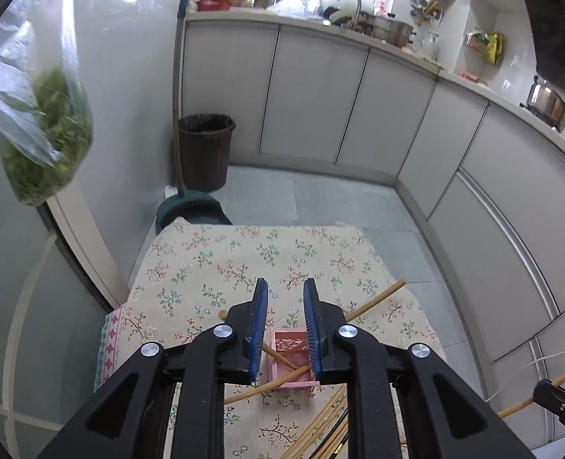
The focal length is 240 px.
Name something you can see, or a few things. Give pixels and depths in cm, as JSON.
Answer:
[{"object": "bench", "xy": [210, 260], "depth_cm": 44.4}, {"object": "pink holder", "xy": [302, 359], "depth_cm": 33.9}]

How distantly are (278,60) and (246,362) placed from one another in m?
1.076

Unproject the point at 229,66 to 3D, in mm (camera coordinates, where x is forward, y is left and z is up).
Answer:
(837, 232, 700)

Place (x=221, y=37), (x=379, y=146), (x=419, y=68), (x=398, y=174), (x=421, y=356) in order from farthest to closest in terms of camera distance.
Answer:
(x=398, y=174), (x=379, y=146), (x=419, y=68), (x=221, y=37), (x=421, y=356)

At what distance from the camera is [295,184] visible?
3.869 ft

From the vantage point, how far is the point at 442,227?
89.8cm

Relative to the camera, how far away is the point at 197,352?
6.9cm

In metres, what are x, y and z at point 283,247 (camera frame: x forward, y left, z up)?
(0.496, -0.003, -0.038)

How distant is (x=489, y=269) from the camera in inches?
23.96

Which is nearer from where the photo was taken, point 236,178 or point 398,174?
point 236,178

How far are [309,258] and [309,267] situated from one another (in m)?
0.022

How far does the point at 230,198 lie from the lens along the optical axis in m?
1.022

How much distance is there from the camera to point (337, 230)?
0.562 m

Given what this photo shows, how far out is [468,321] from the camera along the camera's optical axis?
0.672 m

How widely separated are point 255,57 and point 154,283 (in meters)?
0.937

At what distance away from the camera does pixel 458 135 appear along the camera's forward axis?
2.514 ft

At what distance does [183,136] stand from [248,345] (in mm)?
908

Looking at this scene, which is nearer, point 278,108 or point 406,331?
point 406,331
